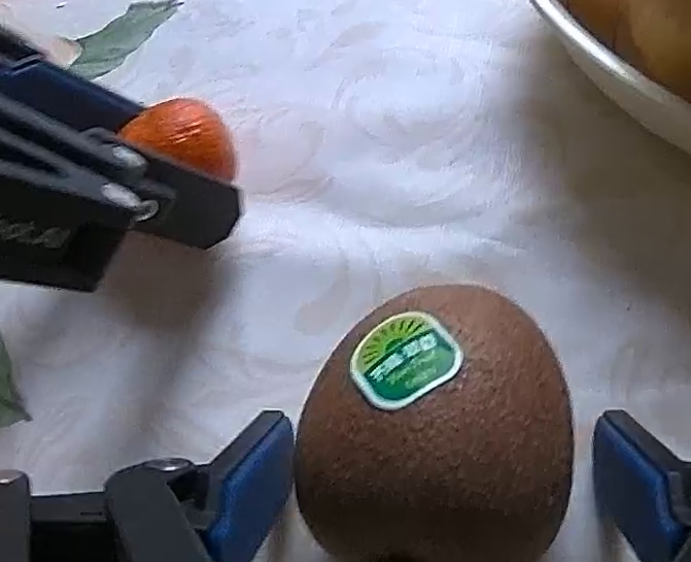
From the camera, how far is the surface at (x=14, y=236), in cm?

The depth is 12.6 centimetres.

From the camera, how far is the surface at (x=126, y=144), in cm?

The depth is 16.4 centimetres.

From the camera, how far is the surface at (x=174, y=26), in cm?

The depth is 26.6 centimetres.

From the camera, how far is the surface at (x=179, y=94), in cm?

The depth is 24.3 centimetres.

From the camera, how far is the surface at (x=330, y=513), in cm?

The depth is 11.7 centimetres.

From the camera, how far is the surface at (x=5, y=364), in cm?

The depth is 19.5 centimetres.

